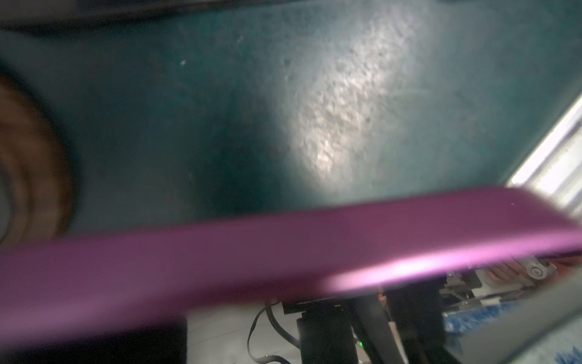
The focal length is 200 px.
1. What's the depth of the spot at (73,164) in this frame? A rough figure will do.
78 mm
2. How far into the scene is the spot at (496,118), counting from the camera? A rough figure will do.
106 mm
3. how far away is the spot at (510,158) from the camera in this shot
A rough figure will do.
117 mm
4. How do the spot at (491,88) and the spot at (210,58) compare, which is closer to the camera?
the spot at (210,58)
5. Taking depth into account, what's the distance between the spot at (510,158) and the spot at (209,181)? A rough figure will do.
165 mm
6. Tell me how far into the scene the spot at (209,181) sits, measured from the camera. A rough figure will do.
91 mm
